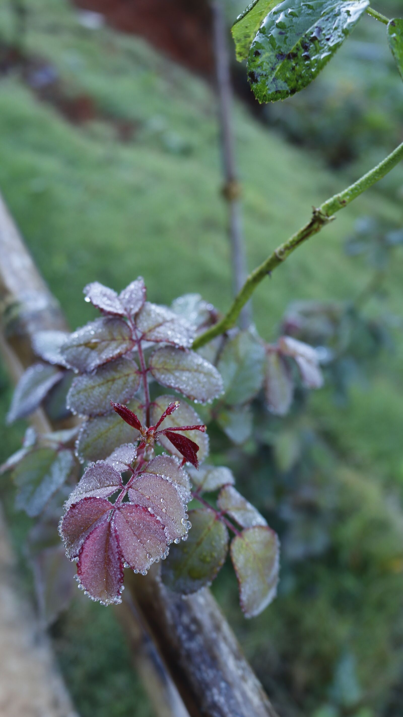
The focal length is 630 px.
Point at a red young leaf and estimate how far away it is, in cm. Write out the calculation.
Position in the image: (102, 563)
Opposite edges: (103, 516), (104, 604)
Apparent span = √((104 − 103)² + (604 − 516)²) = 88 px
Actual span ≈ 2.5 cm
Depth = focal length × actual span / apparent span = 630 × 2.5 / 88 = 17.9 cm
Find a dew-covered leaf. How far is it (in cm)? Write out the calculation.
Position in the image: (256, 567)
Opposite edges: (254, 616), (256, 525)
Apparent span = √((256 − 254)² + (616 − 525)²) = 91 px
Actual span ≈ 3.4 cm
Depth = focal length × actual span / apparent span = 630 × 3.4 / 91 = 23.5 cm
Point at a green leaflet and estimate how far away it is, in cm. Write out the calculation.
Position in the image: (197, 554)
Opposite edges: (177, 591), (215, 513)
Apparent span = √((215 − 177)² + (591 − 513)²) = 87 px
Actual span ≈ 3.1 cm
Depth = focal length × actual span / apparent span = 630 × 3.1 / 87 = 22.4 cm
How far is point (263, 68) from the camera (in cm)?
17.9
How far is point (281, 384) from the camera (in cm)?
29.2
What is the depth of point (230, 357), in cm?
26.7
